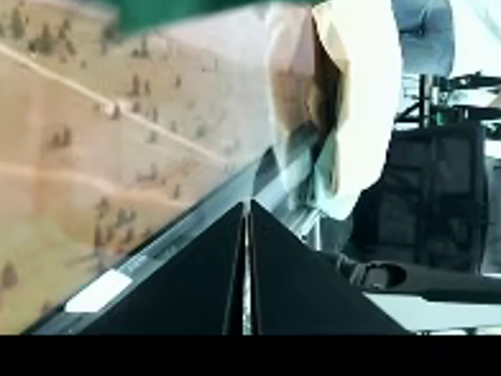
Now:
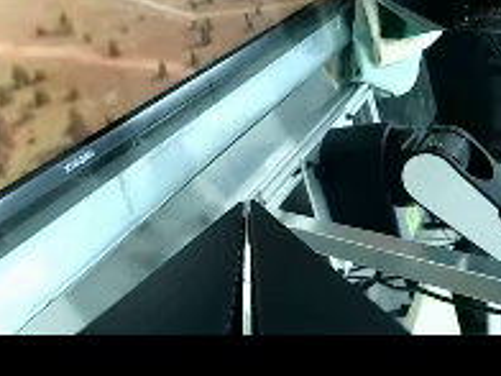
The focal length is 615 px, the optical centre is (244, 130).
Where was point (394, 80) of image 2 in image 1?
[338, 210]
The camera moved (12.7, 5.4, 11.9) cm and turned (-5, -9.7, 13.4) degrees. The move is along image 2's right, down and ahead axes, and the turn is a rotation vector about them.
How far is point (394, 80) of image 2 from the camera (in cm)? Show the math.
In image 1: (338, 210)
Lens distortion: small
Corrected for the turn = (338, 210) rotated by (5, 9.7, -13.4) degrees = (457, 121)
Parallax in x = 457 - 394 = 63 px
Pixels from centre = 457 - 244 = 213 px
Depth = (focal length * move right - pixels from centre * move ahead) / parallax = (615 * 12.7 - 213 * 11.9) / 63 = (7810.5 - 2534.7) / 63 = 5275.8 / 63 = 83.7 cm
